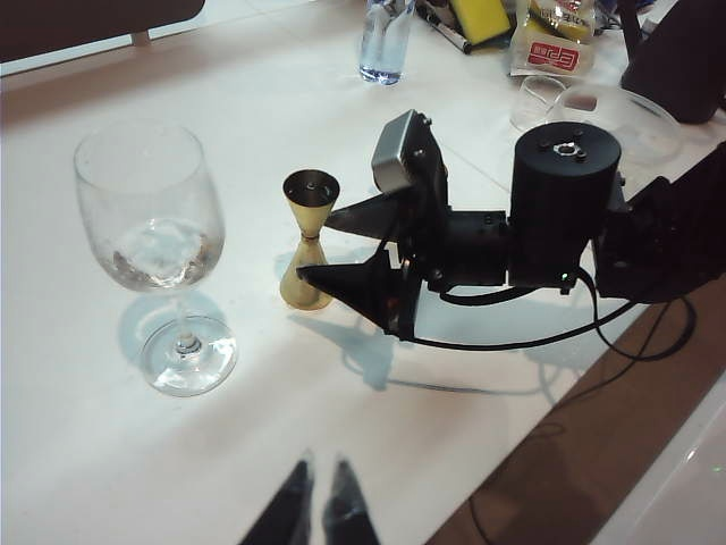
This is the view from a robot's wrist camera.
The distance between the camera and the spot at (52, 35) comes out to 61.8 centimeters.
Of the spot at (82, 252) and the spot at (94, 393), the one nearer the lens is the spot at (94, 393).
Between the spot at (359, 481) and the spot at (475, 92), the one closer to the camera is the spot at (359, 481).
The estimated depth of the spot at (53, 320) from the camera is 42.8 centimeters.
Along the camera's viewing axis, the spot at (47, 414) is 37.8 centimeters out.
